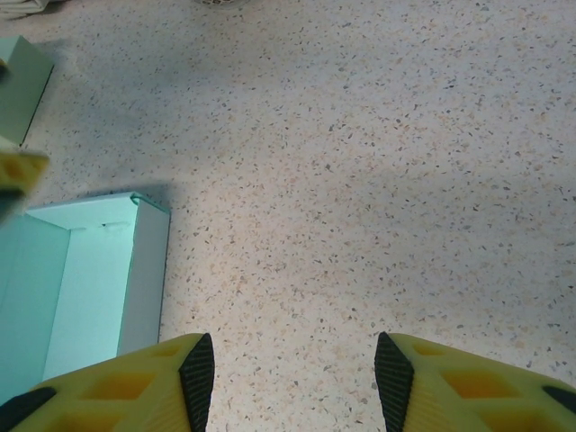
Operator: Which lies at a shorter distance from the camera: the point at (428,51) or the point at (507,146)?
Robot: The point at (507,146), I think.
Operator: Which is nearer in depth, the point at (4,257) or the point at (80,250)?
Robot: The point at (4,257) is the nearer one.
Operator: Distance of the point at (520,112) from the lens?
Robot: It's about 225 mm away.
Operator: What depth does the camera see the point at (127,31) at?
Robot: Roughly 367 mm from the viewpoint.
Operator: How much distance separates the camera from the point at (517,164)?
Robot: It's roughly 216 mm from the lens.
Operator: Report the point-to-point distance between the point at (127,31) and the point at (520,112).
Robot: roughly 373 mm
